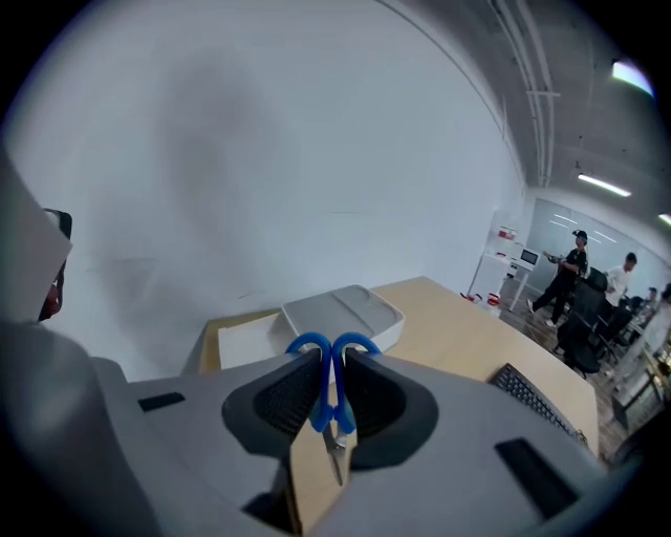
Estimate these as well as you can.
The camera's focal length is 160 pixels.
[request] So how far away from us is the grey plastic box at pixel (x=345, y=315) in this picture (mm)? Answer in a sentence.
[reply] It's 358 mm away.
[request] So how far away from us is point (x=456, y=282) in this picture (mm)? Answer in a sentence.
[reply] It's 1123 mm away.
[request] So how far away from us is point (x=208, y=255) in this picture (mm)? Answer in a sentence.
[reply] It's 345 mm away.
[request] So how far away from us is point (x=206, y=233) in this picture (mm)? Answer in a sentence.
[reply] It's 324 mm away.
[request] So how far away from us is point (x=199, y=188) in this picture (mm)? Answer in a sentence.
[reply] It's 278 mm away.
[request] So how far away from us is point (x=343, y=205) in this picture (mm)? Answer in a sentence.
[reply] It's 459 mm away.
